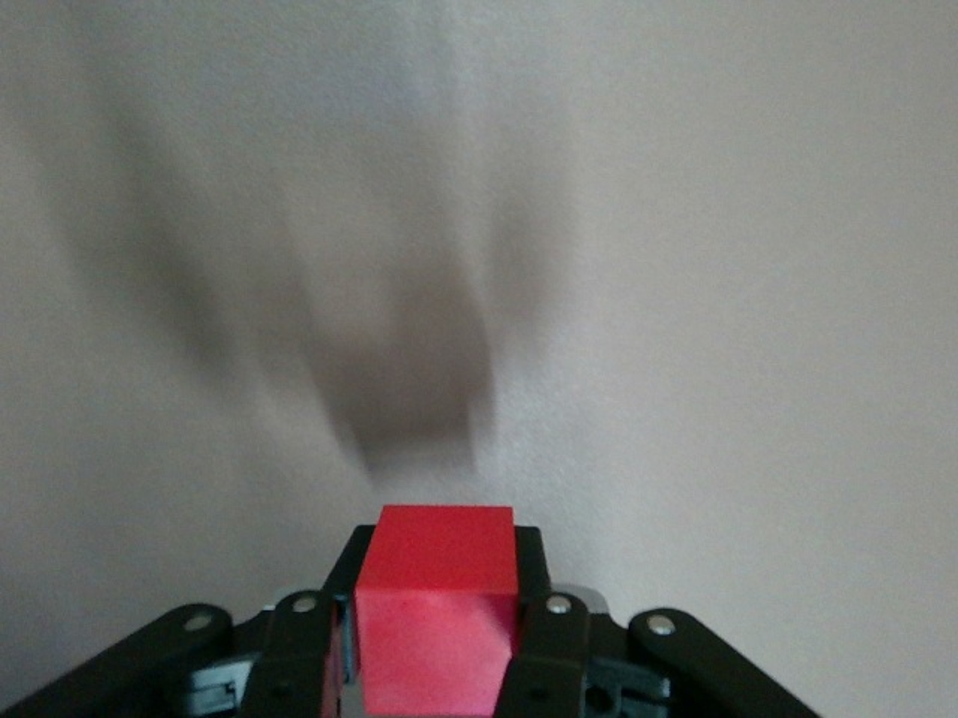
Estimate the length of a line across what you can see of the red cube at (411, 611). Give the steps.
Physical size ≈ 3.3 cm
Edge pixels: (352, 611), (518, 611)
Size in the image = 518 - 352 = 166 px
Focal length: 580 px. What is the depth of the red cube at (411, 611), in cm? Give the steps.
Distance from the camera = focal length · physical size / size in the image = 580 · 3.3 / 166 = 11.5 cm
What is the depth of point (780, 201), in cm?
17.4
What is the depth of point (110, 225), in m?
0.162
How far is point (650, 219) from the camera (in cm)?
17.3
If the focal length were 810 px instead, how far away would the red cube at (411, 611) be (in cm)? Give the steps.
Distance from the camera = focal length · physical size / size in the image = 810 · 3.3 / 166 = 16.1 cm
